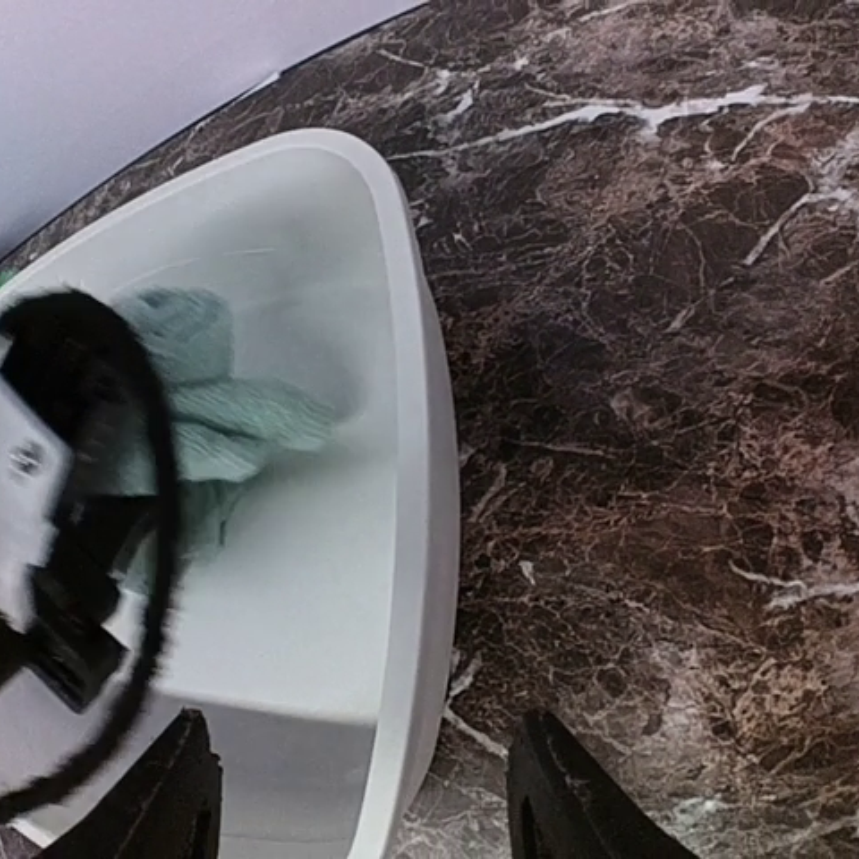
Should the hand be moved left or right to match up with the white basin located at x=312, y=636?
Left.

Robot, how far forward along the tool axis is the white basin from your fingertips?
4.7 inches.

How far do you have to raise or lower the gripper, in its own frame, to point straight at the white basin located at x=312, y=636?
Down: 3.6 inches.

